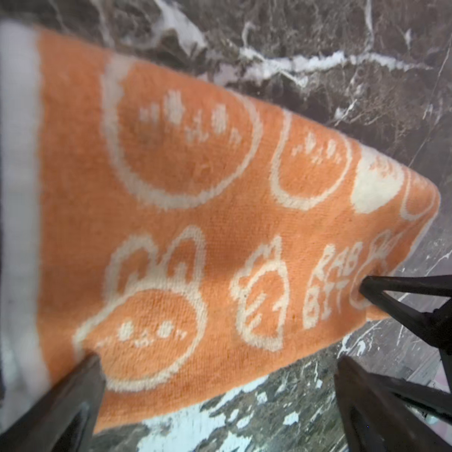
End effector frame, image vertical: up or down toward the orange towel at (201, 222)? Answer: Shift up.
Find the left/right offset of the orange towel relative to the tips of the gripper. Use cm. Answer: 0.4 centimeters left, more or less.
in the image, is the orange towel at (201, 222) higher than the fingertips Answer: Yes.
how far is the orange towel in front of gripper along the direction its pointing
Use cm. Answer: It's 2.5 centimeters.
